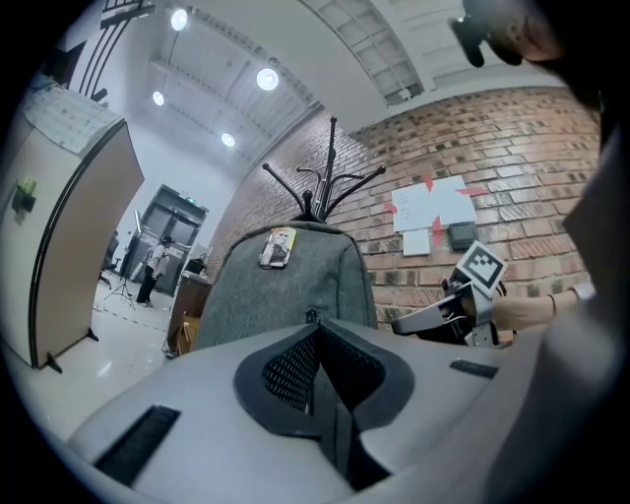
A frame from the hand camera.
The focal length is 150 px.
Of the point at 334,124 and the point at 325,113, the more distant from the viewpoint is the point at 325,113.
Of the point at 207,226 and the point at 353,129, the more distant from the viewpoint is the point at 207,226.
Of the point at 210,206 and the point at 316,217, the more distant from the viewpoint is the point at 210,206.
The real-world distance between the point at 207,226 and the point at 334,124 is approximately 425.9 centimetres.
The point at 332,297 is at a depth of 18.5 centimetres.
